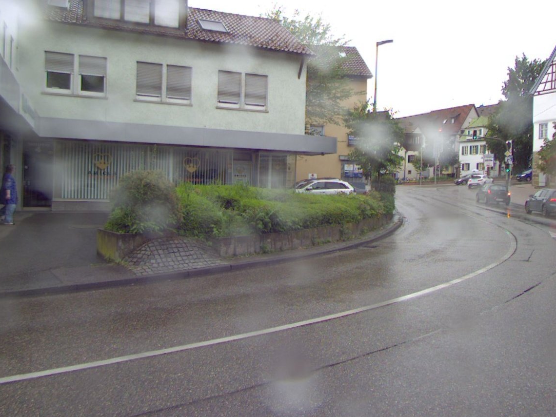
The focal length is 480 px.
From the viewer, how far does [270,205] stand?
1127 centimetres

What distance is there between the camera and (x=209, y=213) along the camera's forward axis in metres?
10.5

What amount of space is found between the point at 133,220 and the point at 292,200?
202 inches

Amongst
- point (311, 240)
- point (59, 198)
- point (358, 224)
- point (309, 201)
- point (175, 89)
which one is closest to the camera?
point (311, 240)

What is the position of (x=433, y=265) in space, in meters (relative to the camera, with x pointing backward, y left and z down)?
(-9.66, -3.05, 1.06)

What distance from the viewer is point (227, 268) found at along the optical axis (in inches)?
379

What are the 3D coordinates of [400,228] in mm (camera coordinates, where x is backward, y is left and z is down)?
(-16965, -4242, 679)

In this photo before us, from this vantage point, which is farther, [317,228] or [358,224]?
[358,224]

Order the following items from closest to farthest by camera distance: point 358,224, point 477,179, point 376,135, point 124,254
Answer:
point 124,254 < point 358,224 < point 376,135 < point 477,179

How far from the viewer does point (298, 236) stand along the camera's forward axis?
480 inches

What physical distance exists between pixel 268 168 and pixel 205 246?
35.2 ft

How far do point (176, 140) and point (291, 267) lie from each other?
27.6 ft

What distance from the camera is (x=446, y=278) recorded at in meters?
8.31

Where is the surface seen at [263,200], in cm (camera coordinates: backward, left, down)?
(-1237, 37, -21)

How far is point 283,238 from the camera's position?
11.7 m

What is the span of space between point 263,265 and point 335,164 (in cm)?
2406

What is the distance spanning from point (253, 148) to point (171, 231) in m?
11.8

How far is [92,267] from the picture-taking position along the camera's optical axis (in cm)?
843

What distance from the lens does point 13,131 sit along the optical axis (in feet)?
54.4

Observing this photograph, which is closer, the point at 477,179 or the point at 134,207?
the point at 134,207

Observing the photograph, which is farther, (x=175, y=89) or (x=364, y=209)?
(x=175, y=89)

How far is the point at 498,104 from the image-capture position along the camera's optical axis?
250 feet

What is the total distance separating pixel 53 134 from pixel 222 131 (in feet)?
20.3
